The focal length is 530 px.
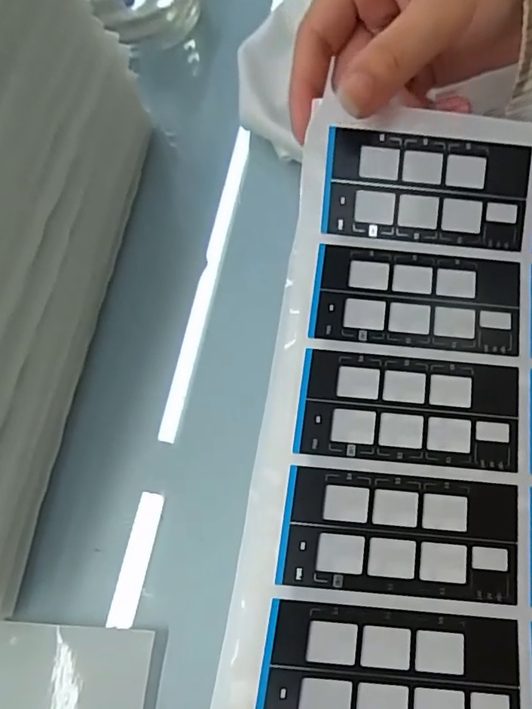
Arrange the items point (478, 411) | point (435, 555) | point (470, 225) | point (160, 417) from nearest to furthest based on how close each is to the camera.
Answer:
point (435, 555) < point (478, 411) < point (470, 225) < point (160, 417)

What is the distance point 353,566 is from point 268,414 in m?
0.076

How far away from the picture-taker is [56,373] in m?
0.270

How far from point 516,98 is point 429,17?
0.053 m

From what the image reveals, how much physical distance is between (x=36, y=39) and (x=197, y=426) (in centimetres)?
21.3

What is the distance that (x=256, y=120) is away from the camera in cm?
32.0

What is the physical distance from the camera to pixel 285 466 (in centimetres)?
20.8

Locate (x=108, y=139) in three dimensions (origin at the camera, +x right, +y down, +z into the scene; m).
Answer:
(-0.072, -0.101, 0.310)

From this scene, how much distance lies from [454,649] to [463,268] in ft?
0.523

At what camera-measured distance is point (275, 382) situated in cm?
23.8

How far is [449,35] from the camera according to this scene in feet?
0.757

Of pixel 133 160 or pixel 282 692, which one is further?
pixel 133 160

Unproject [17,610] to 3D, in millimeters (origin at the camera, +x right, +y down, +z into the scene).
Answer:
(-104, 114, 240)

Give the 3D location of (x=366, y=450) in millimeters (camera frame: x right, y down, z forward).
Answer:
(42, 40, 205)

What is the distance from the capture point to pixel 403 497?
0.194 m

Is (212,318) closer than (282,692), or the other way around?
(282,692)

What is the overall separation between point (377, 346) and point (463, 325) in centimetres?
4.0

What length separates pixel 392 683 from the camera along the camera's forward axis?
162 millimetres

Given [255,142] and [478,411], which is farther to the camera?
[255,142]

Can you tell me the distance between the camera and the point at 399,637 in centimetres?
17.0

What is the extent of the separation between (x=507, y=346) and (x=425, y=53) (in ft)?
0.410

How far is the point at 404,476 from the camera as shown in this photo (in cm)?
19.8

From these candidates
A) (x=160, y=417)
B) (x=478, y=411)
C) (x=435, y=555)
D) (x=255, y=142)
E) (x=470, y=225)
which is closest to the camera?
(x=435, y=555)
